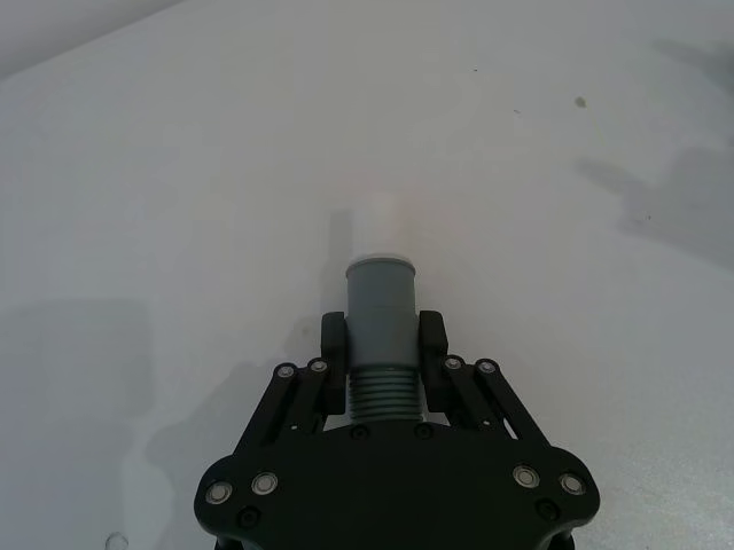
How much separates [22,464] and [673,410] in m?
0.263

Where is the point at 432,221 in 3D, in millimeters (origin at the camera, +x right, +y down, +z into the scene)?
(31, -22, 219)

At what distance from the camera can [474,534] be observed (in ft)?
0.323

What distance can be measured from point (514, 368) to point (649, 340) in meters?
0.058

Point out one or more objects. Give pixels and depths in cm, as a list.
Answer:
- short tube (381,299): 17.3 cm

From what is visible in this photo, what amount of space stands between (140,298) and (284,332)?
0.072 metres

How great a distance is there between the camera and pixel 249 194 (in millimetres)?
232

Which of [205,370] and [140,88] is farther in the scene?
[140,88]

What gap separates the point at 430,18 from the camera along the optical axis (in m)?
0.277

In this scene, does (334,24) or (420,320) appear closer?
(420,320)

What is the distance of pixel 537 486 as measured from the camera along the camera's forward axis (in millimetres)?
108

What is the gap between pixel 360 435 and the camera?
123mm

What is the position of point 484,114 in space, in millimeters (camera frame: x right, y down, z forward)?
(62, -83, 242)

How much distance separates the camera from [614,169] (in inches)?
8.71

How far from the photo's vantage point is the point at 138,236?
0.225 metres

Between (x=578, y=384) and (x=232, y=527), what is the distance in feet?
0.466

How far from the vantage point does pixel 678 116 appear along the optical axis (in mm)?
231

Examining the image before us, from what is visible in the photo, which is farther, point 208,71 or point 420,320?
point 208,71
